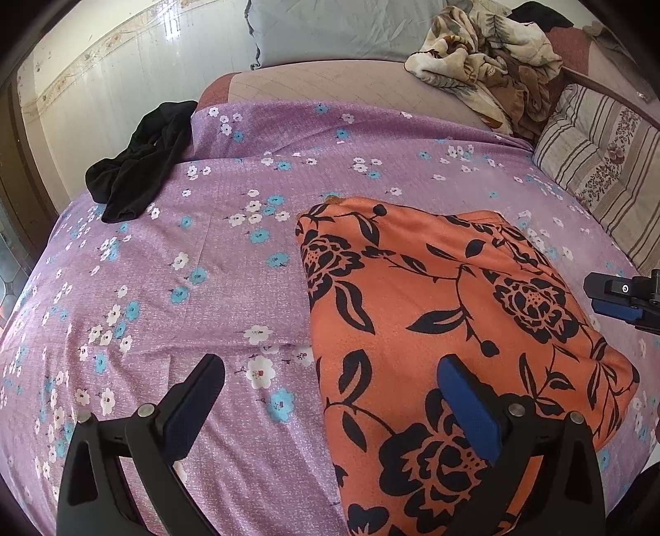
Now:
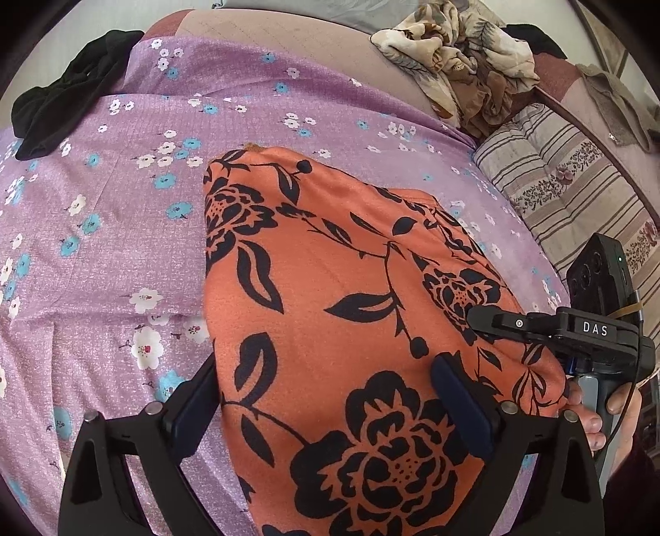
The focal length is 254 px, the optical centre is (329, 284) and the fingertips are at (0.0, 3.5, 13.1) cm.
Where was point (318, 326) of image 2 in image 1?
[402, 341]
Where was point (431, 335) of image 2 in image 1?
[500, 338]
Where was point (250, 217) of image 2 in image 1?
[341, 261]
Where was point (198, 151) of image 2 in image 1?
[283, 207]
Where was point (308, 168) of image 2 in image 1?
[383, 211]
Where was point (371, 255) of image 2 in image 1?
[444, 279]
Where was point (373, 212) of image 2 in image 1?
[446, 240]
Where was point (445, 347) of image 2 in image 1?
[512, 347]
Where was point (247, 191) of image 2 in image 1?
[336, 239]
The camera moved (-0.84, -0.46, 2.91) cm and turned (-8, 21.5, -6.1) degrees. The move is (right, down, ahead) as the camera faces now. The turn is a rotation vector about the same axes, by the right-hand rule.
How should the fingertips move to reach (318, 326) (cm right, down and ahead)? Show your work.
In image 1: (402, 341)
Lens distortion: too large to triangulate
Estimated depth ≈ 9.7 cm
Right of the camera = (x − centre x) × depth / focal length = (318 − 329) × 9.7 / 254 = -0.4 cm
Down from the camera = (y − centre y) × depth / focal length = (326 − 284) × 9.7 / 254 = 1.6 cm
Offset = (right, down, depth) − fingertips = (-0.4, 1.6, 9.7) − (0.0, 3.5, 13.1) = (-0.4, -1.9, -3.4) cm
Between the fingers? no
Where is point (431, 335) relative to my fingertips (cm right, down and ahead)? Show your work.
In image 1: (500, 338)
Lens distortion: too large to triangulate
Estimated depth ≈ 11.3 cm
Right of the camera ≈ 4.9 cm
Down from the camera ≈ 2.5 cm
Offset = (right, down, depth) − fingertips = (4.9, 2.5, 11.3) − (0.0, 3.5, 13.1) = (4.9, -1.0, -1.8) cm
Between the fingers? maybe
